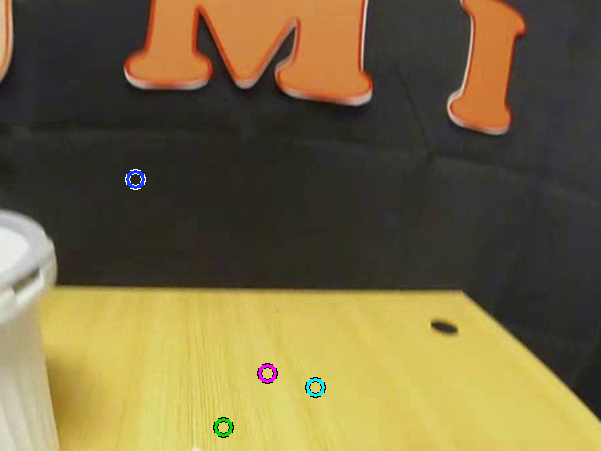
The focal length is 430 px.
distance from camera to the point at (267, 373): 439 mm.
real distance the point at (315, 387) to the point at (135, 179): 365 mm.
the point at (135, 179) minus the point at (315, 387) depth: 84 mm.
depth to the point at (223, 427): 346 mm.
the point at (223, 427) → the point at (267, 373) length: 103 mm.
